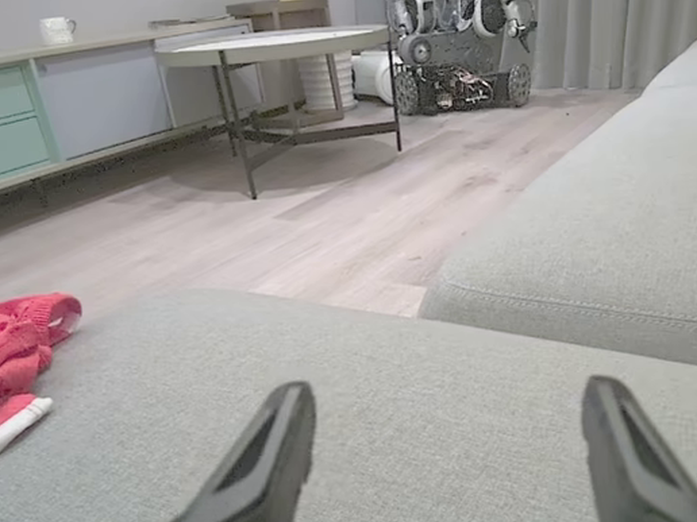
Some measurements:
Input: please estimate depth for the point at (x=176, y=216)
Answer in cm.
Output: 222
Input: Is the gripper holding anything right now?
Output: No, its two fingers are open with nothing between them.
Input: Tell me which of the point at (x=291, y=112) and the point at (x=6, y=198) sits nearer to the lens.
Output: point at (x=6, y=198)
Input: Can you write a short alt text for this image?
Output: View past an open gripper over a grey sofa, with a red garment at the left and a living room with a round table and a wheeled robot beyond.
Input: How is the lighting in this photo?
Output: The room is evenly and brightly lit, with only soft shadows under the furniture.
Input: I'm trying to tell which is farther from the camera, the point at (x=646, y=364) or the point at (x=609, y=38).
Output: point at (x=609, y=38)
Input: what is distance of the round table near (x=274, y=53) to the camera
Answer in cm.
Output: 221
